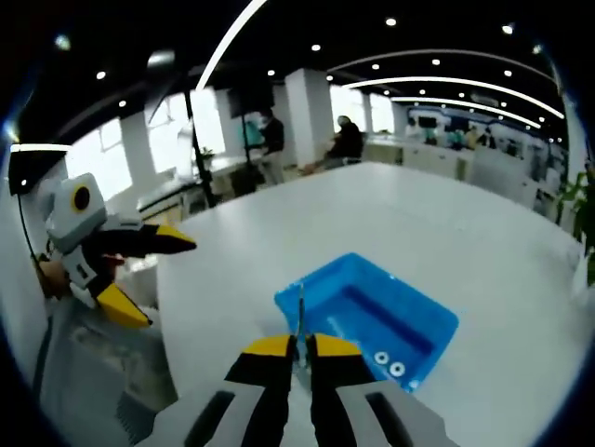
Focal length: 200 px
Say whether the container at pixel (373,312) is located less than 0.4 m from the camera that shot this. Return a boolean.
True
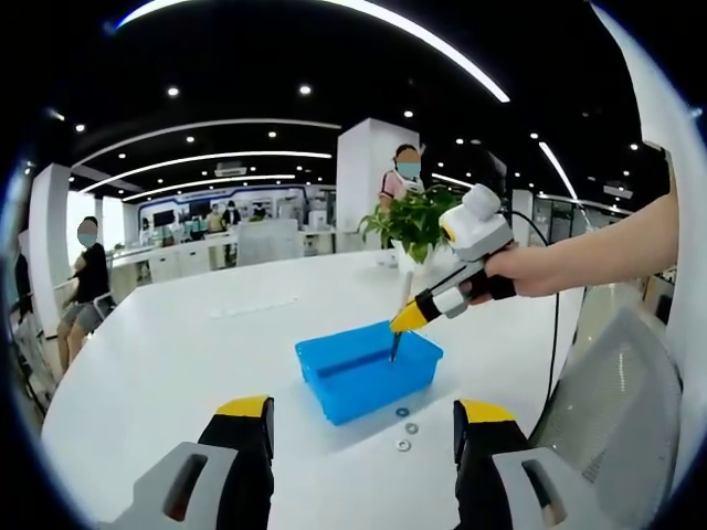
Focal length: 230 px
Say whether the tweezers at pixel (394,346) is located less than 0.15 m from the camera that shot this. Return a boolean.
False
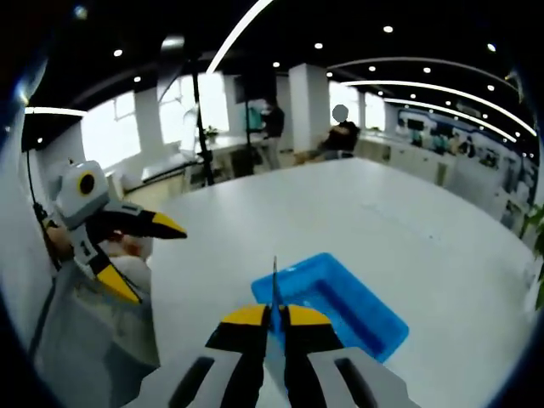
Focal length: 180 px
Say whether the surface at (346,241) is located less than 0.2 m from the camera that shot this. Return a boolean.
False
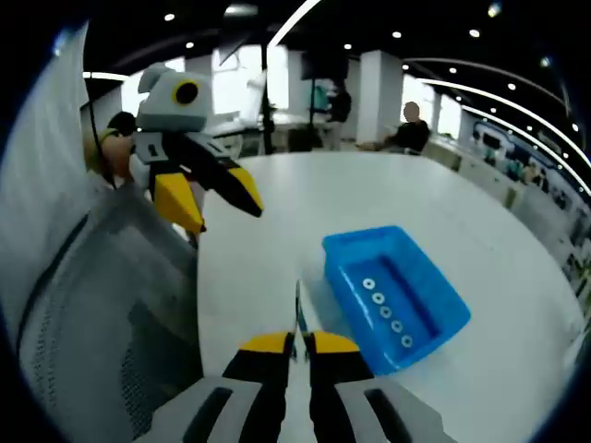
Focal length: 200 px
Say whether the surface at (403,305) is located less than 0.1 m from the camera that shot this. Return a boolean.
False
